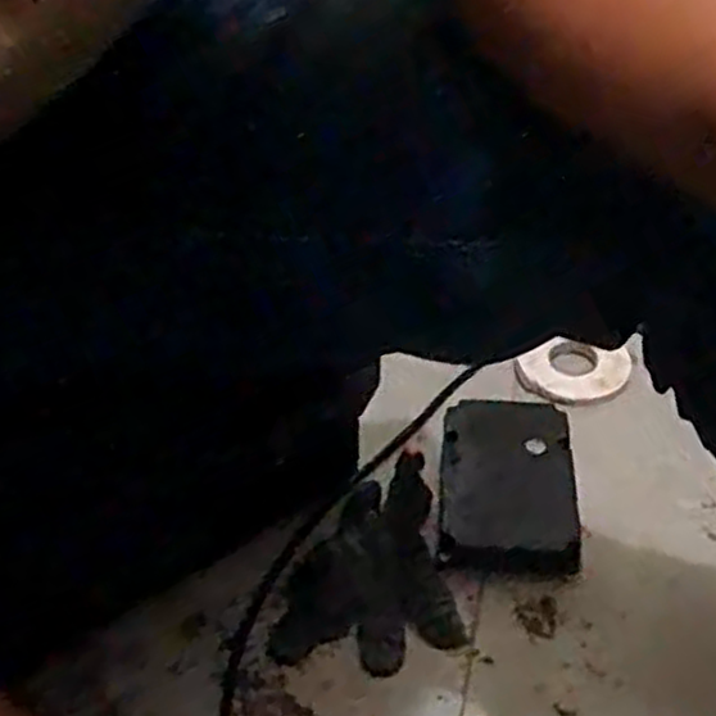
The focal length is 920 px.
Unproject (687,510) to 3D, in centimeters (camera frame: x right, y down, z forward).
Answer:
(24.2, 11.2, 66.2)

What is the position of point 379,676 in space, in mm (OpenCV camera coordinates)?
(13, 201, 573)

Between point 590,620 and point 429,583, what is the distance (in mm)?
109

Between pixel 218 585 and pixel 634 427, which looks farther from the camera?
pixel 634 427

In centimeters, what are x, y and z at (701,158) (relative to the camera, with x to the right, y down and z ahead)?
(10.2, -5.9, 27.0)

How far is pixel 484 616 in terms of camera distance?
1.975 ft

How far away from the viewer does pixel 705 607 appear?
0.603m

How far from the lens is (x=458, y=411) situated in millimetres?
716

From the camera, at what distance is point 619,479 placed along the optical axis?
67.6 centimetres

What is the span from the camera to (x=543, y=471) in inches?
26.42

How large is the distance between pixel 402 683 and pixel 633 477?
0.778 ft

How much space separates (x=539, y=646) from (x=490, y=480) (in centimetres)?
13.4

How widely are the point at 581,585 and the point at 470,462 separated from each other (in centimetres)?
12.7

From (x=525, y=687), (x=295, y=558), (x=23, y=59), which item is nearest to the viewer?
(x=23, y=59)

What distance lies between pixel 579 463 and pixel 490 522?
0.084 m

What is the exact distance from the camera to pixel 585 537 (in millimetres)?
635

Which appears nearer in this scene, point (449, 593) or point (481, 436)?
point (449, 593)

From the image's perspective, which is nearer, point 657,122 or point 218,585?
point 657,122

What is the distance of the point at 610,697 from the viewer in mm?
552

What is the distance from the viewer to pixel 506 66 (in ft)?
1.023

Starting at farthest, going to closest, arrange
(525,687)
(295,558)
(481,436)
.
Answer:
(481,436)
(295,558)
(525,687)

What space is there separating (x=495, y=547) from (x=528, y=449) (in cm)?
8.2

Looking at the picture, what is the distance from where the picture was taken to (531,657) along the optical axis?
57.8 cm
